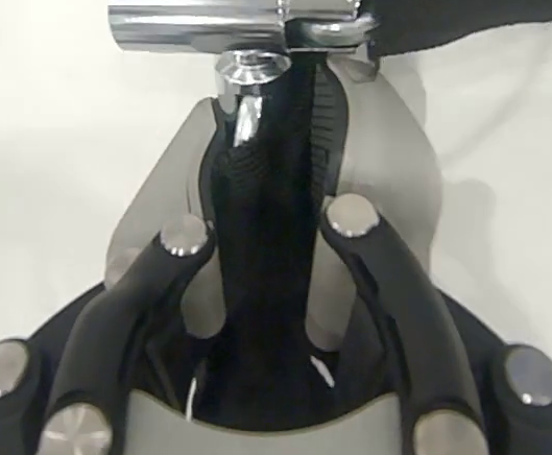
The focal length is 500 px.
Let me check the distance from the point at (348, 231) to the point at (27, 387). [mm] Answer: Around 53 millimetres, point to point.
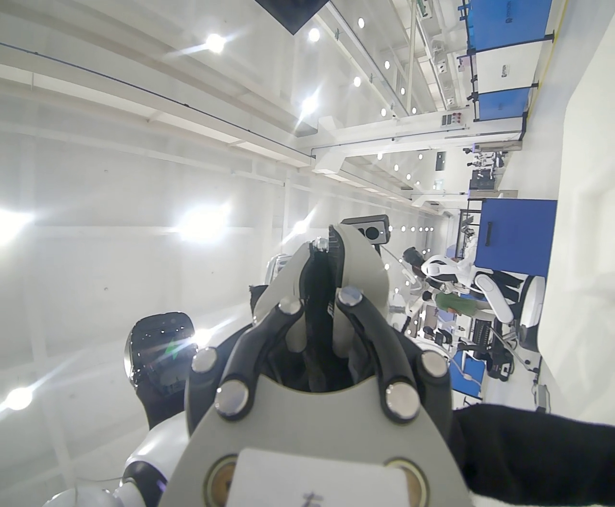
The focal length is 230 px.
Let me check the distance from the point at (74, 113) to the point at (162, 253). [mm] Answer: Around 1725 millimetres, point to point.
